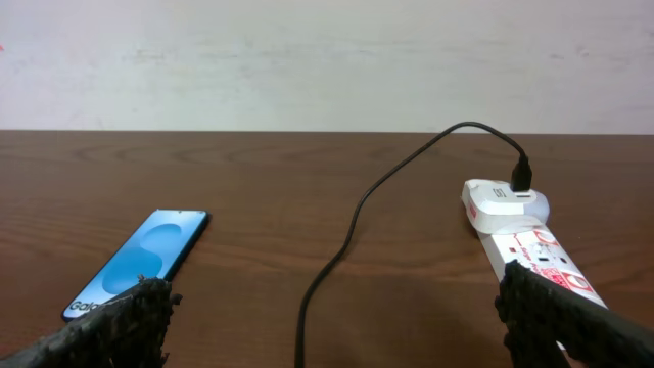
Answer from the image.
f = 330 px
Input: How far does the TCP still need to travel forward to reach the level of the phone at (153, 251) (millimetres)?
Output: 211
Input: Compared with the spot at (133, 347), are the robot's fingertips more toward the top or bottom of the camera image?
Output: top
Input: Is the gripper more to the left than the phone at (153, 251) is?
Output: no
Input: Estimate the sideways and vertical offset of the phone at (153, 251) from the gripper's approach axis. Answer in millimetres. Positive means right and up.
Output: [-180, -139]
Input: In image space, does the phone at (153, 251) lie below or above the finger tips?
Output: above
